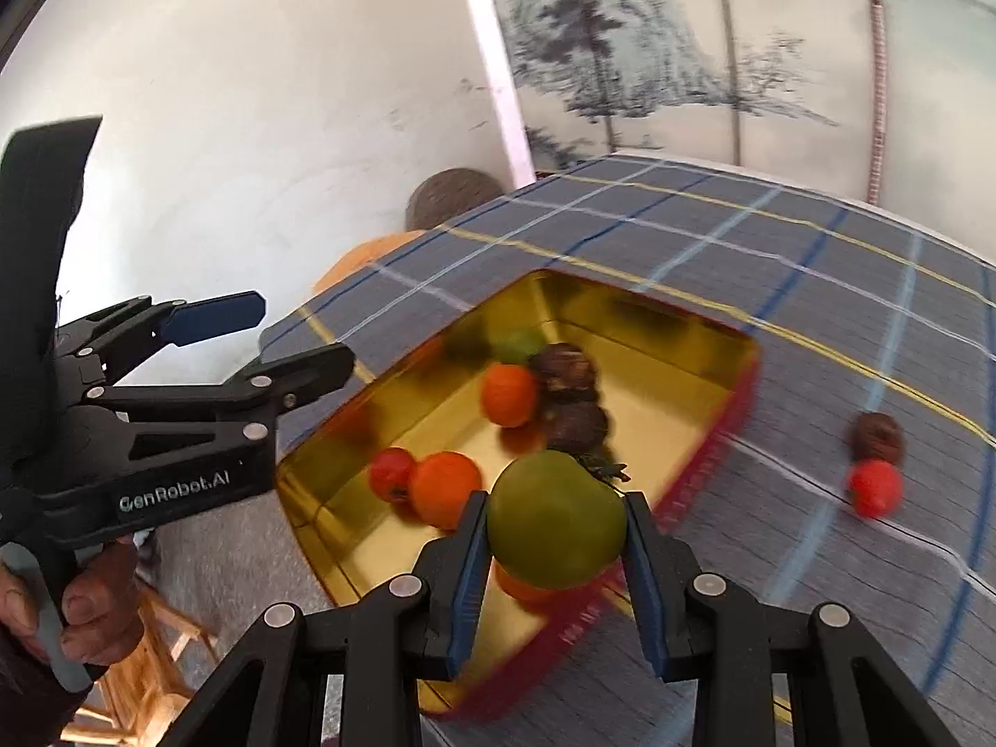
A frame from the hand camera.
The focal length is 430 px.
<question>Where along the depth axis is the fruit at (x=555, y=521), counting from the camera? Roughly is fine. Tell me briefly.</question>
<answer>9 centimetres.</answer>
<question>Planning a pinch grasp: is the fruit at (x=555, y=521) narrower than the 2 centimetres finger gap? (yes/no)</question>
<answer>no</answer>
